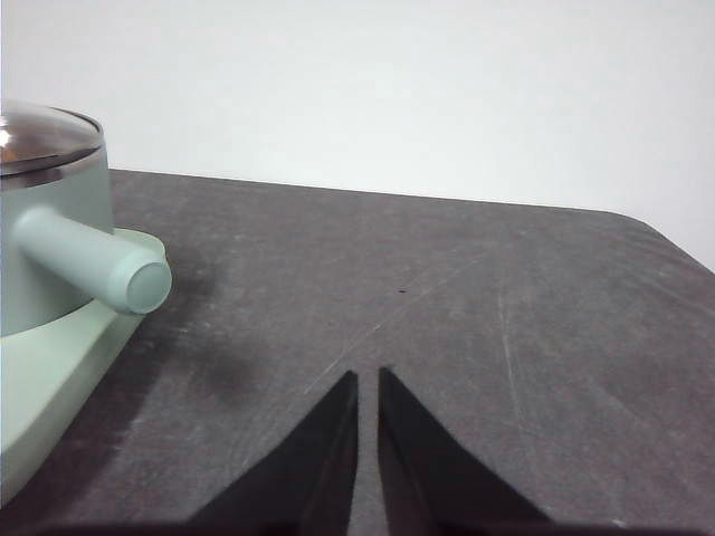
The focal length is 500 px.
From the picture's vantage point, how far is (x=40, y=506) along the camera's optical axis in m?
0.243

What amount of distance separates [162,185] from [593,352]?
21.60 inches

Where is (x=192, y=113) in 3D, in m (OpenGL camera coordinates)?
(-0.233, 0.205, -0.678)

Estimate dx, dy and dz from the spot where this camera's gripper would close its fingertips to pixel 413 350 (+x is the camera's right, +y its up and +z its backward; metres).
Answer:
(0.036, -0.036, -0.267)

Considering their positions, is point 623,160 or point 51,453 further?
point 623,160

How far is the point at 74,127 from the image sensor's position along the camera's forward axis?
1.078 ft

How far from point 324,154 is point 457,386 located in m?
0.440

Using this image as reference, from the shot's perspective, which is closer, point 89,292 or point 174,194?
point 89,292

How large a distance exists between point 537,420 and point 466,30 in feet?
1.614

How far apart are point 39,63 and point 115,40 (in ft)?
0.355

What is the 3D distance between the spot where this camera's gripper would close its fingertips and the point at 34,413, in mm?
185

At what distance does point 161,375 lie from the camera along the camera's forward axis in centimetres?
33.7

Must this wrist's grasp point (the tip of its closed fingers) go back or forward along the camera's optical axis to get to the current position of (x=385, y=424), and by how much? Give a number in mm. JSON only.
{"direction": "back", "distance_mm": 23}

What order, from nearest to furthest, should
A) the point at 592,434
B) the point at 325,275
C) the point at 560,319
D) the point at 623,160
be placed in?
the point at 592,434
the point at 560,319
the point at 325,275
the point at 623,160

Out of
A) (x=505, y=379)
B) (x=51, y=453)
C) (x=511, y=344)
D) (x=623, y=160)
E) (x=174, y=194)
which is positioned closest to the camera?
(x=51, y=453)

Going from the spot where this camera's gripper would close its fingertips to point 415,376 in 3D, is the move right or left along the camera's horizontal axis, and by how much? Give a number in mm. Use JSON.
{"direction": "right", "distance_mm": 34}

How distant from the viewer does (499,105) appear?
0.668 m

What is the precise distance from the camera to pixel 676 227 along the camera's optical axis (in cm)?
74.4

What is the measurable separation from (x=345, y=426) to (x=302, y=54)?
63.0cm

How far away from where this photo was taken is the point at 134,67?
25.67 inches

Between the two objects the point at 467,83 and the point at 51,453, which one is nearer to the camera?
the point at 51,453

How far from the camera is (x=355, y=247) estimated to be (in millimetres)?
552

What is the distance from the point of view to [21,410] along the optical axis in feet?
0.744

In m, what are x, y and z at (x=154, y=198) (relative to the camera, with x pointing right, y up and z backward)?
(-0.262, 0.084, -0.625)

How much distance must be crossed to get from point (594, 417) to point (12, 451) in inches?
13.00

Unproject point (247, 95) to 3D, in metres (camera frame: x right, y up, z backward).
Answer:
(-0.157, 0.226, -0.667)

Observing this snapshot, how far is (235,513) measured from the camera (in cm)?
6.8
